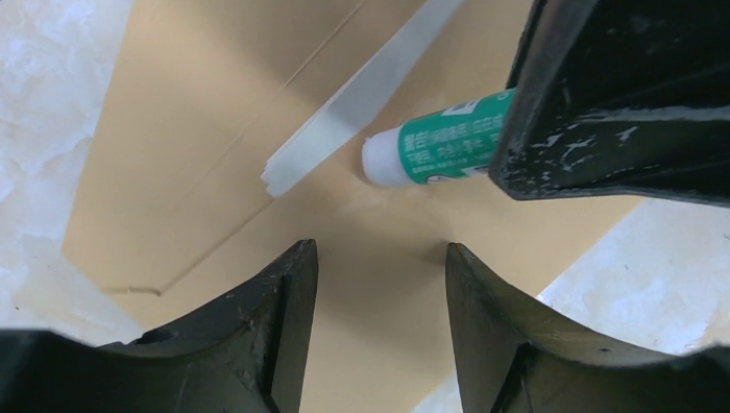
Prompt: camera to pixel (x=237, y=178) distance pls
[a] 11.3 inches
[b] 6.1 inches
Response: [b]

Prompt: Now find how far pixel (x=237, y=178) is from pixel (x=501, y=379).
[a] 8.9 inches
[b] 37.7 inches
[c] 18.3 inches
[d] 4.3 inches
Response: [d]

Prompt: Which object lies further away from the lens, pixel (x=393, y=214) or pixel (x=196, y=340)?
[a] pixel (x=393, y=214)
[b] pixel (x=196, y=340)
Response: [a]

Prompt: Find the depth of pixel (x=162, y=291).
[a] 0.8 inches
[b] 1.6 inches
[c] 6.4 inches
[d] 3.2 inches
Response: [c]

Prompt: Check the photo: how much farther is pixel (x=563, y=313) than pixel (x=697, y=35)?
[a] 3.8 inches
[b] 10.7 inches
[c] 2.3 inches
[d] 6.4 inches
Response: [a]

